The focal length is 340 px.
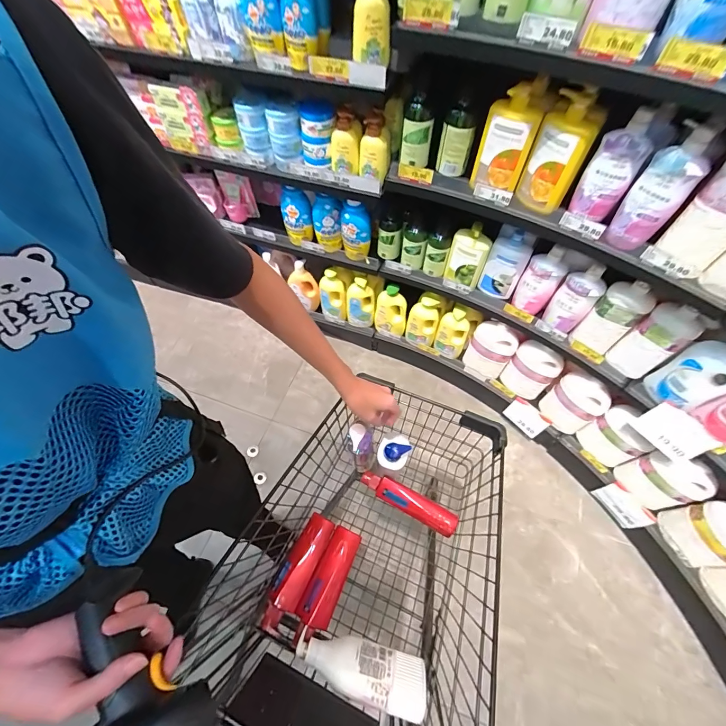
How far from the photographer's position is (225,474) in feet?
2.055

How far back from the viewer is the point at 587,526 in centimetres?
120.3

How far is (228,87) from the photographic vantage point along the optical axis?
1005 millimetres

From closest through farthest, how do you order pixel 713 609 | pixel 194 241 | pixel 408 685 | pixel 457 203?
pixel 194 241 → pixel 408 685 → pixel 457 203 → pixel 713 609

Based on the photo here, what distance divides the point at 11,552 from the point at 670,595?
1.620m

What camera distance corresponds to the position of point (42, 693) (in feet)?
0.864

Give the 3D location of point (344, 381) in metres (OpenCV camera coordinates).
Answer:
(-0.028, 0.029, 0.521)

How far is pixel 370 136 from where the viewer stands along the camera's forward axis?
870 millimetres

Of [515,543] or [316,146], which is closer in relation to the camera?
[316,146]

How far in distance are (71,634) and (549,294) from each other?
44.79 inches

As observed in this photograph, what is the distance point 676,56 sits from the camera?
0.542 m

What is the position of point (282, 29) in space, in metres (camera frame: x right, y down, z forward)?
(-0.178, -0.733, 0.748)

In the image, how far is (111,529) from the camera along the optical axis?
35.5 cm

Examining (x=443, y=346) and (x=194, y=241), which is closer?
(x=194, y=241)

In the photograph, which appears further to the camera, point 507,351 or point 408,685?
point 507,351

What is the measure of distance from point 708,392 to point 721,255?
14.03 inches

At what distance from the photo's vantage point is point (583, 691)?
980 millimetres

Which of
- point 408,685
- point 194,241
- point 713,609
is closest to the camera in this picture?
point 194,241

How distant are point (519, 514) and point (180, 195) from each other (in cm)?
137.5

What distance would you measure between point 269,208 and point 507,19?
0.999 metres

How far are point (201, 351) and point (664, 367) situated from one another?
164.8cm

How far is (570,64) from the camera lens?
2.021ft

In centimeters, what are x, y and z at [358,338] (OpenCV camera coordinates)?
(-2.0, -11.1, 152.9)
